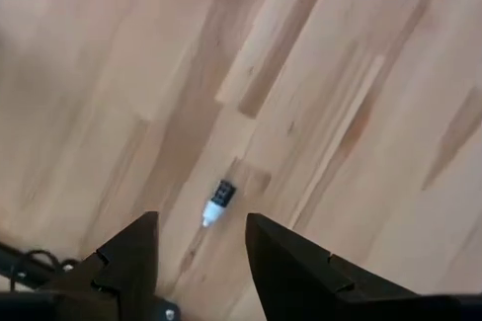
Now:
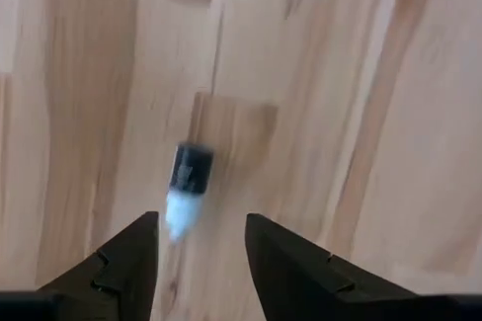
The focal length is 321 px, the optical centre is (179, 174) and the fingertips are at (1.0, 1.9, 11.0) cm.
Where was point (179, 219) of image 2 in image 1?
[210, 215]
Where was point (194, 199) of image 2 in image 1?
[220, 208]
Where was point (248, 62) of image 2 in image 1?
[263, 151]
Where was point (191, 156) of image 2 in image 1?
[226, 186]
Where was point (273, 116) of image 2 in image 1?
[268, 180]
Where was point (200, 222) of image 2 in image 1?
[218, 221]
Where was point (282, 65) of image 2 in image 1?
[279, 157]
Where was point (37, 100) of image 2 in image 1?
[157, 139]
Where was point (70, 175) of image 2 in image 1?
[160, 180]
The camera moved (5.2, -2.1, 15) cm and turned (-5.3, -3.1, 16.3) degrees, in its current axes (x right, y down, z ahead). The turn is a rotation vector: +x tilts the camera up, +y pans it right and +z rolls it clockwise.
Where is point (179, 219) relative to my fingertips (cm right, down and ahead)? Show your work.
Match in image 1: (210, 215)
Lens distortion: small
Corrected for the turn = (210, 215) rotated by (5.3, 3.1, -16.3) degrees = (233, 173)
Shift in x = 233 - 179 = 54 px
Pixels from centre = 233 - 179 = 54 px
Depth = (focal length × move right - pixels from centre × move ahead) / shift = (321 × 5.2 - 54 × 15) / 54 = (1669.2 - 810) / 54 = 859.2 / 54 = 15.9 cm
Right of the camera = (x - centre x) × depth / focal length = (179 - 179) × 15.9 / 321 = 0.0 cm
Down from the camera = (y - centre y) × depth / focal length = (219 - 174) × 15.9 / 321 = 2.2 cm
From the fingertips = (right, down, depth) - fingertips = (0.0, 2.2, 15.9) - (1.0, 1.9, 11.0) = (-1.0, 0.3, 4.9) cm
If I closed now, would that point be between the fingertips? no
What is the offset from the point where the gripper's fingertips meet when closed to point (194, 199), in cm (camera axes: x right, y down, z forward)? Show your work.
Match in image 1: (220, 208)
Lens distortion: small
Corrected for the turn = (220, 208) rotated by (5.3, 3.1, -16.3) degrees = (241, 163)
Shift in x = 241 - 194 = 47 px
Pixels from centre = 241 - 179 = 62 px
Depth = (focal length × move right - pixels from centre × move ahead) / shift = (321 × 5.2 - 62 × 15) / 47 = (1669.2 - 930) / 47 = 739.2 / 47 = 15.7 cm
Right of the camera = (x - centre x) × depth / focal length = (194 - 179) × 15.7 / 321 = 0.7 cm
Down from the camera = (y - centre y) × depth / focal length = (199 - 174) × 15.7 / 321 = 1.2 cm
From the fingertips = (right, down, depth) - fingertips = (0.7, 1.2, 15.7) - (1.0, 1.9, 11.0) = (-0.3, -0.7, 4.7) cm
If I closed now, would that point be between the fingertips? no
